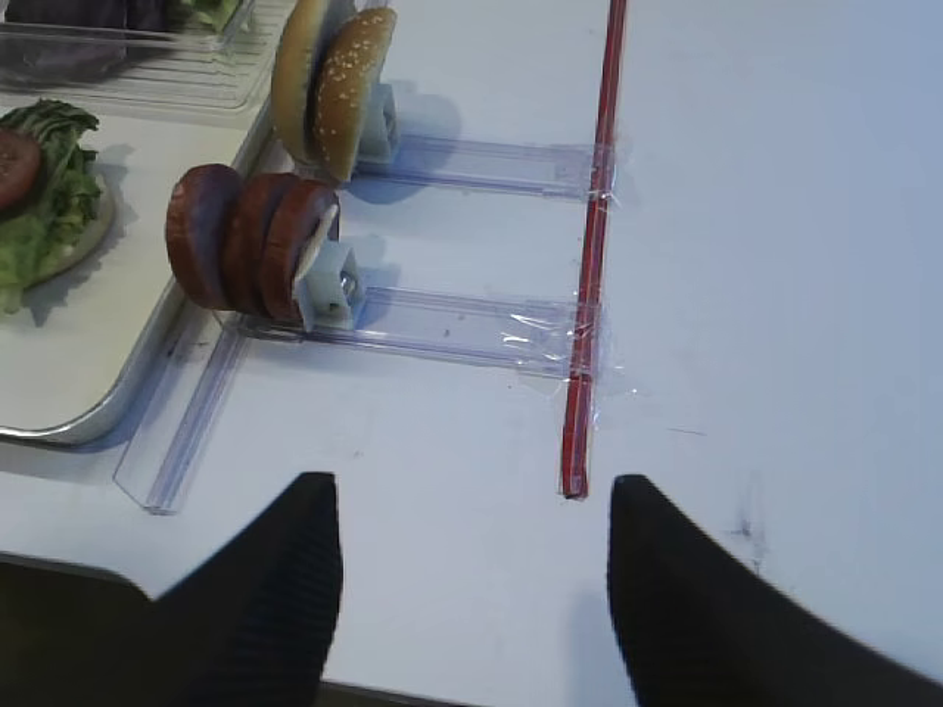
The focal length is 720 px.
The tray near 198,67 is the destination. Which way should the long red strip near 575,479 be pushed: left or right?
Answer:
left
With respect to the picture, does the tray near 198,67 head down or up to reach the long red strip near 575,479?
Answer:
down
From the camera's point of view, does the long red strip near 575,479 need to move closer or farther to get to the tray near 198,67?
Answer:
farther
